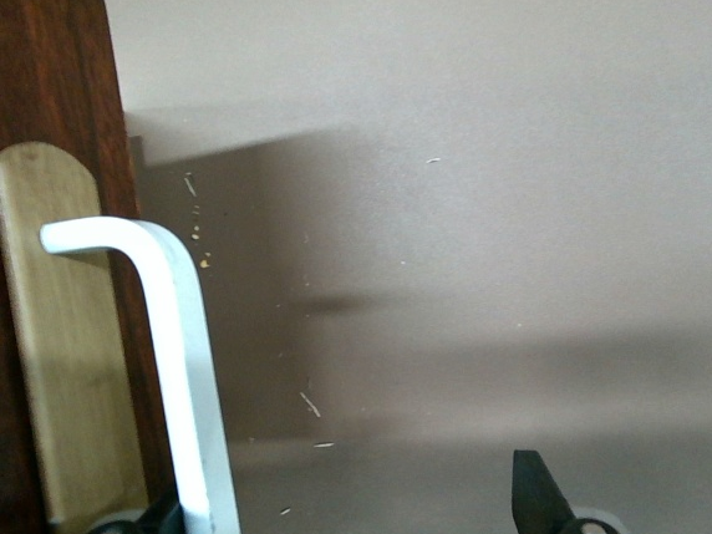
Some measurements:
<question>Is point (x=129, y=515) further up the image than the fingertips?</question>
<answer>no</answer>
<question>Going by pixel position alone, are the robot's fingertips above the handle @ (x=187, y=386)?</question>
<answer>no</answer>
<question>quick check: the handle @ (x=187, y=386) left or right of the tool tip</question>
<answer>left</answer>
